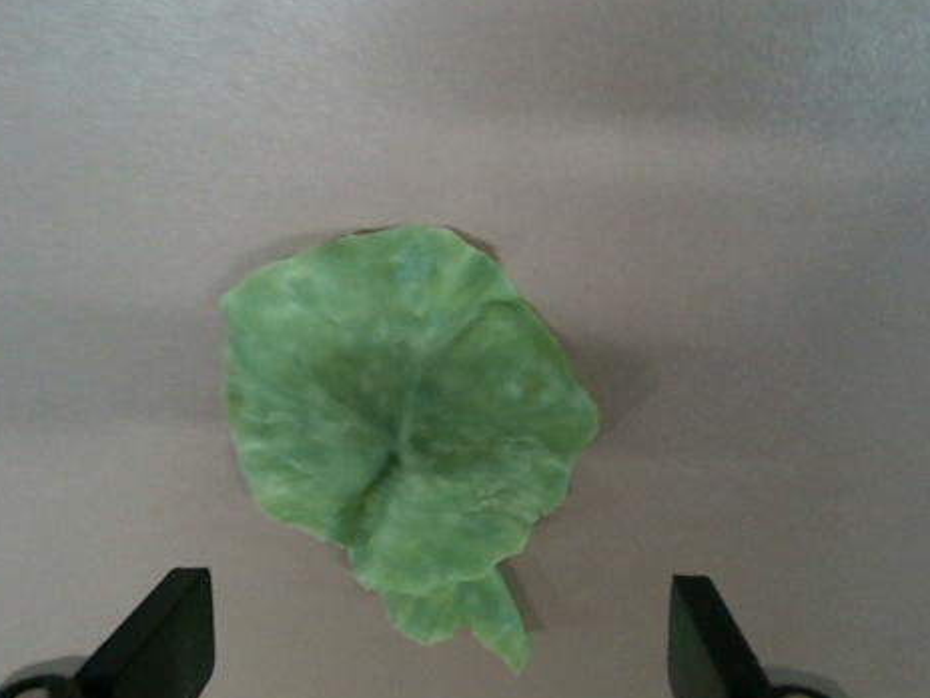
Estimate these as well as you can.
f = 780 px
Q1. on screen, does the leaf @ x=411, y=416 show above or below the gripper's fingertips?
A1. In the image, the leaf @ x=411, y=416 is above the gripper's fingertips.

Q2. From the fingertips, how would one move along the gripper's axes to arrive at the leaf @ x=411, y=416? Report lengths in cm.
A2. Should be 1.3 centimeters left, 2.8 centimeters up and 6.6 centimeters forward.

